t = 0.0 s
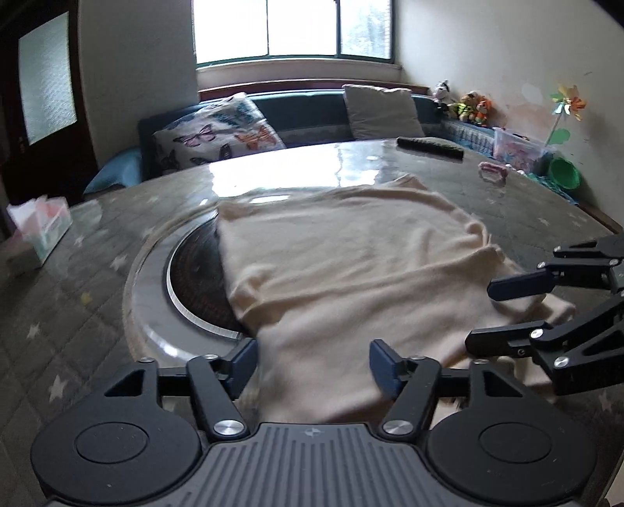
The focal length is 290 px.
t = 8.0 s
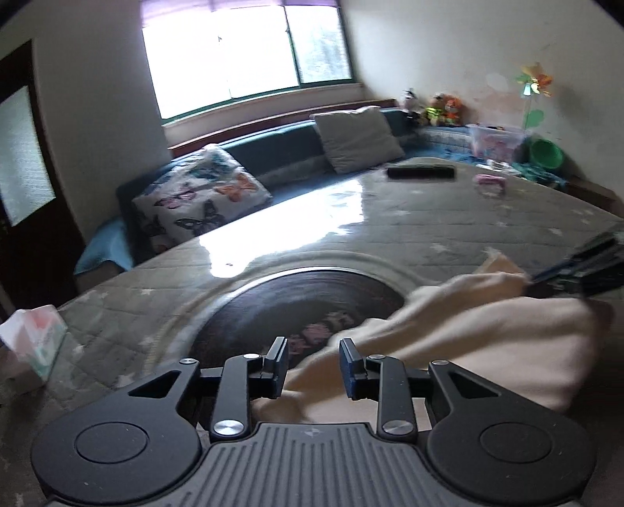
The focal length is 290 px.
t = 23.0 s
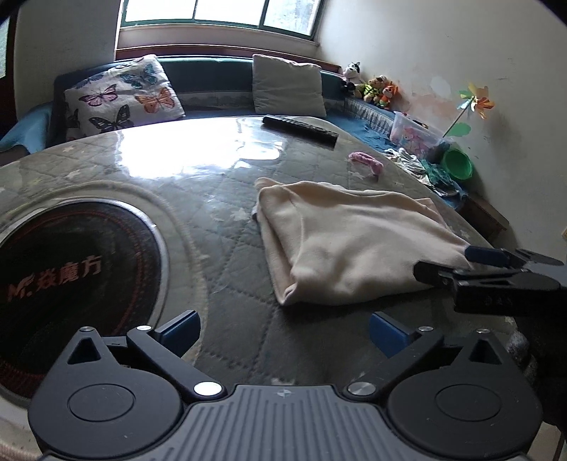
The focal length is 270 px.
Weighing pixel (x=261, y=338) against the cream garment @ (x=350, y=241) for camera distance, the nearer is pixel (x=261, y=338).
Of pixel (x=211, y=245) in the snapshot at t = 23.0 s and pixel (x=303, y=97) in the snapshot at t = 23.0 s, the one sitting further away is pixel (x=303, y=97) in the snapshot at t = 23.0 s.
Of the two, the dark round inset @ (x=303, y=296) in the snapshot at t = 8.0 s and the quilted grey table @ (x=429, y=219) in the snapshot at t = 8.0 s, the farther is the quilted grey table.
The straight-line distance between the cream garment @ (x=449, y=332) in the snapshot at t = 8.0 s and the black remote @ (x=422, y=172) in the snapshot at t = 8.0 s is 483 millimetres.
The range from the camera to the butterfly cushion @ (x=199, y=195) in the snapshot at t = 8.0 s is 1349 millimetres.
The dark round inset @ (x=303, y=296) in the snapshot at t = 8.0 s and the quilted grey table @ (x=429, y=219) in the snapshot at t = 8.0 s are 230 millimetres apart.
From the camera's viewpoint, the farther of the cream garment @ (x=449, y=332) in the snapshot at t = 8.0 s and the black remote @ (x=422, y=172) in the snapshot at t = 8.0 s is the black remote.
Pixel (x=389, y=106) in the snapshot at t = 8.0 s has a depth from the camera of 2377 millimetres.
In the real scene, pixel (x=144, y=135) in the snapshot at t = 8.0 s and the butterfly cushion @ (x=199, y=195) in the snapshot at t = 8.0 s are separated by 677 millimetres, point to point.
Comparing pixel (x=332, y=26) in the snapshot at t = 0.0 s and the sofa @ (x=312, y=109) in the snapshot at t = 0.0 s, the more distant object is pixel (x=332, y=26) in the snapshot at t = 0.0 s.
